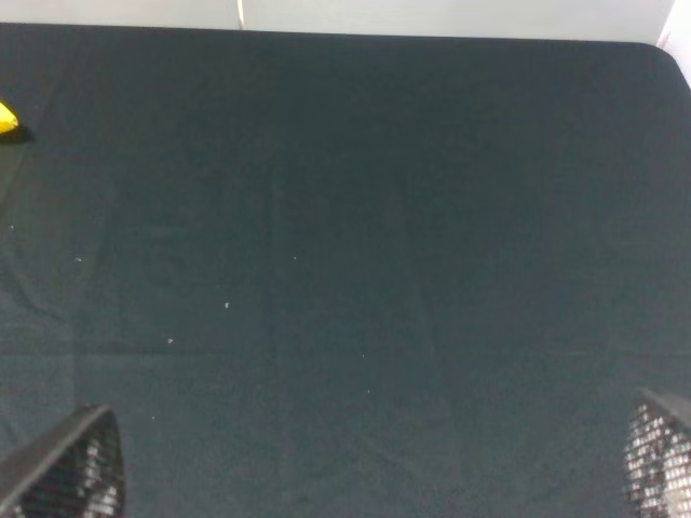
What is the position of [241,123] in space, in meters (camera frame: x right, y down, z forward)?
(-0.090, -0.116, 0.560)

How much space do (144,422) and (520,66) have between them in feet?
1.562

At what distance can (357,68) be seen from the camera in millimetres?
622

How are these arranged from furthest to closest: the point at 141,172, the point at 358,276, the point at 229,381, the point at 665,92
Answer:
1. the point at 665,92
2. the point at 141,172
3. the point at 358,276
4. the point at 229,381

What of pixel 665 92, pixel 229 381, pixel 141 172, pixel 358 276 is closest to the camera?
pixel 229 381

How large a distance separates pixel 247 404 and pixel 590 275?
260 mm

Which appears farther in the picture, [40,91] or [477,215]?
[40,91]

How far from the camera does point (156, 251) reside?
465 mm

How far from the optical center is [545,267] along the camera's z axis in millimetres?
480

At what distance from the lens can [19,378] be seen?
0.396 m

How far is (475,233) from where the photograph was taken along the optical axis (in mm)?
496

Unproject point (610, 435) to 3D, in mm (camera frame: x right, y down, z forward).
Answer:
(158, 105, 398)

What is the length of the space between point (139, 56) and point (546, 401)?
1.524 feet

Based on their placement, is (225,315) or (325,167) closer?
(225,315)

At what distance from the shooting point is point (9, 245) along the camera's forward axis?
0.459 metres

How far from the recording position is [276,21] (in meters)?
0.648

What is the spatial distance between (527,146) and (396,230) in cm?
15.6

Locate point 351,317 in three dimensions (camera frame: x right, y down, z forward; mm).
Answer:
(3, 39, 440)

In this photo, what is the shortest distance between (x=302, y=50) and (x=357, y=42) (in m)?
0.056

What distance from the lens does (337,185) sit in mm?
520

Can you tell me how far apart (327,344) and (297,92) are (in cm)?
26.8

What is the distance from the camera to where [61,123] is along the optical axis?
54.5 cm

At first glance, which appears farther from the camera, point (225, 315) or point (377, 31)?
point (377, 31)
